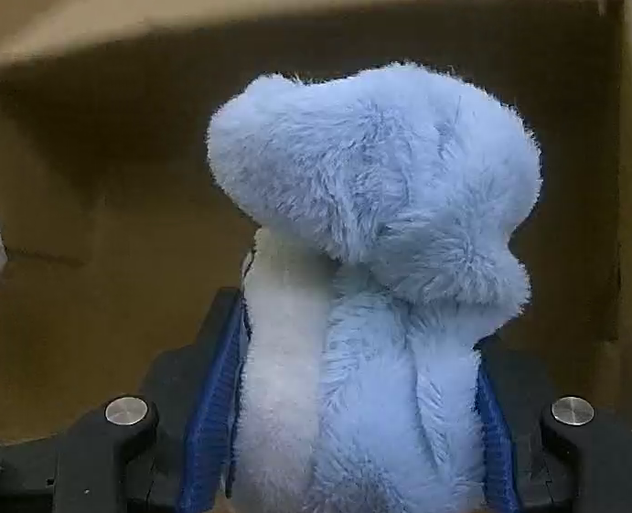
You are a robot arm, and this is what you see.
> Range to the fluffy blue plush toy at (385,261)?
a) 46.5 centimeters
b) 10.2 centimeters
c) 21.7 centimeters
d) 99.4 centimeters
b)
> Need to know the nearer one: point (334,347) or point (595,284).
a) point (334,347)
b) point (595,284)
a)
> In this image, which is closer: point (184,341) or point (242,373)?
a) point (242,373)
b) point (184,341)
a)
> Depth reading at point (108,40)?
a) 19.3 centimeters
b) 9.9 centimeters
a)
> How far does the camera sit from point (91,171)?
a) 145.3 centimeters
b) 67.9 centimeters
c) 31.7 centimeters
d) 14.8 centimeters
c)
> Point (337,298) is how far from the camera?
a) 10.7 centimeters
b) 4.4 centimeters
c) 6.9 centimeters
a)
